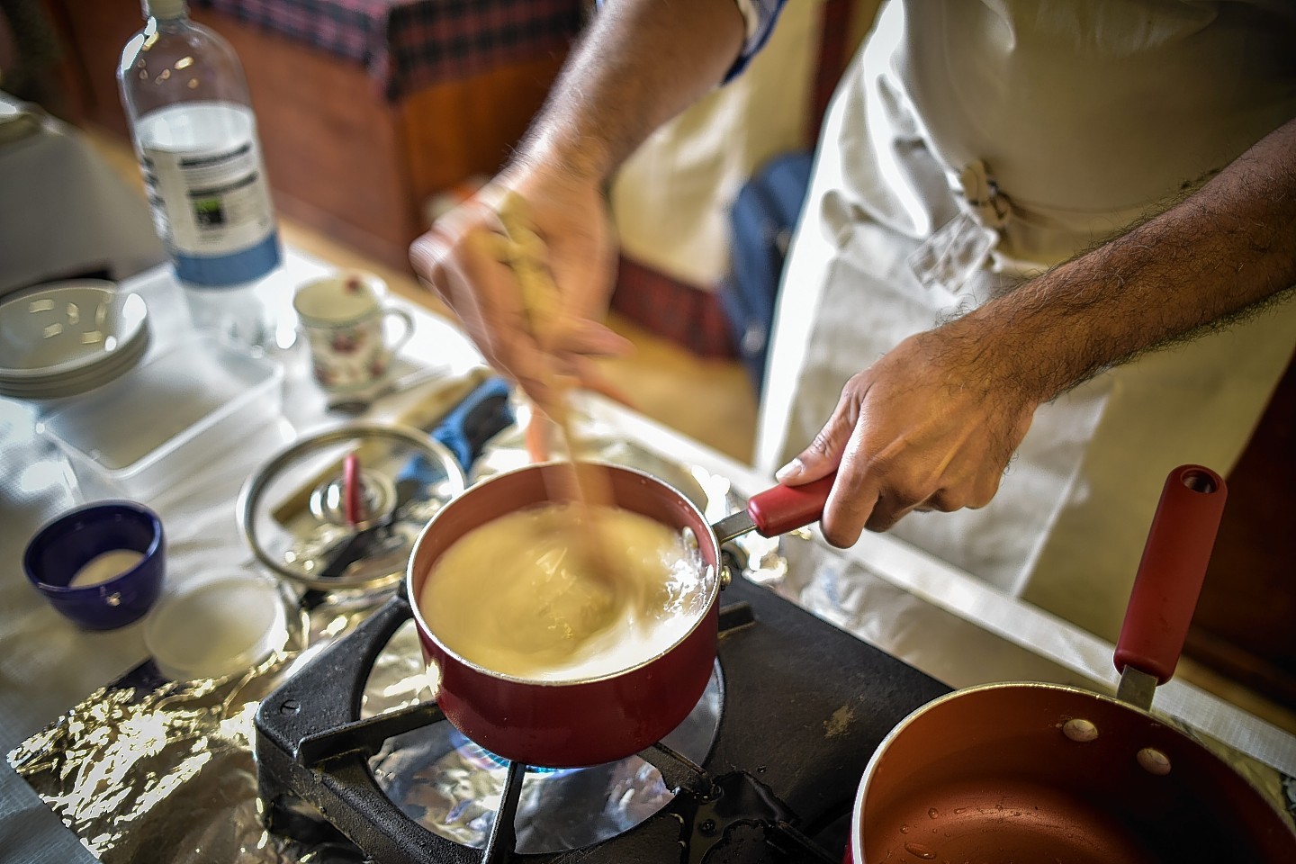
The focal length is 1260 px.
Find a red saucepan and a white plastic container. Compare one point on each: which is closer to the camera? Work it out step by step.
Red saucepan: at (604, 697), depth: about 57.2 cm
White plastic container: at (166, 418), depth: about 88.0 cm
Compare the depths: 57.2 < 88.0
Answer: red saucepan
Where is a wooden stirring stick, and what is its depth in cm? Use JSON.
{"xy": [544, 324], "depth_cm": 68.8}
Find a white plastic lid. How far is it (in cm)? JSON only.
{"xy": [217, 627], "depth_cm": 75.5}
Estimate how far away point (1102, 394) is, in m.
0.86
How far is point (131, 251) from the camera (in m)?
1.12
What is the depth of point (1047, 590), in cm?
97.1
